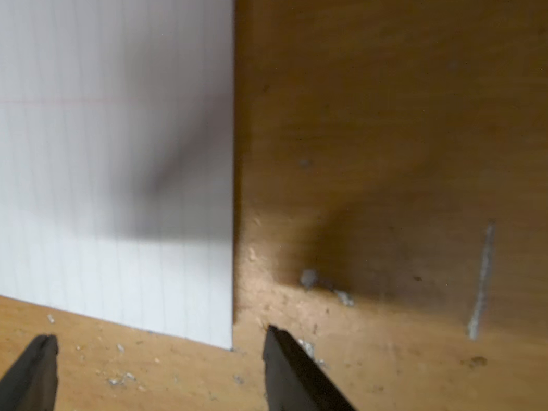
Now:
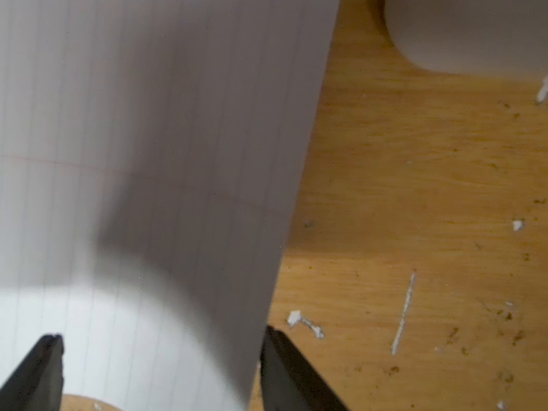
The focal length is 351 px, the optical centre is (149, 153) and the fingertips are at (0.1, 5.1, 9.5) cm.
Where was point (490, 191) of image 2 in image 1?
out of view
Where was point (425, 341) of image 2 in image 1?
[532, 326]
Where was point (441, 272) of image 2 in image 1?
[546, 224]
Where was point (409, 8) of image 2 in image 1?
out of view
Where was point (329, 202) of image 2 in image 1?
[331, 135]
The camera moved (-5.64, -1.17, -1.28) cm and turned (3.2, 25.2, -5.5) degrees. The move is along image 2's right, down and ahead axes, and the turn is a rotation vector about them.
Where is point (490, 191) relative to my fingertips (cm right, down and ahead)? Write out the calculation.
Same point in image 1: out of view, so can't triangulate
Depth ≈ 11.9 cm
Right of the camera = (x − centre x) × depth / focal length = (490 − 149) × 11.9 / 351 = 11.6 cm
Down from the camera = (y − centre y) × depth / focal length = (191 − 153) × 11.9 / 351 = 1.3 cm
From the fingertips = (right, down, depth) − fingertips = (11.6, 1.3, 11.9) − (0.1, 5.1, 9.5) = (11.5, -3.8, 2.4) cm
Would closing now pinch that exact spot? no
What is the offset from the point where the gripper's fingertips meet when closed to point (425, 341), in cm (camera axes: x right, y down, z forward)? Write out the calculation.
Same point in image 1: (532, 326)
Lens distortion: small
Corrected for the turn = (532, 326) rotated by (-3.2, -25.2, 5.5) degrees = (285, 322)
Disparity in x = 285 − 425 = -140 px
Pixels from centre = 285 − 149 = 136 px
Depth = (focal length × move right − pixels from centre × move ahead) / disparity = (351 × (-5.64) − 136 × (-1.28)) / (-140) = (-1979.64 − (-174.08)) / (-140) = -1805.56 / (-140) = 12.9 cm
Right of the camera ≈ 10.2 cm
Down from the camera ≈ 6.5 cm
From the fingertips = (right, down, depth) − fingertips = (10.2, 6.5, 12.9) − (0.1, 5.1, 9.5) = (10.1, 1.4, 3.4) cm
Would closing now pinch that exact spot? no
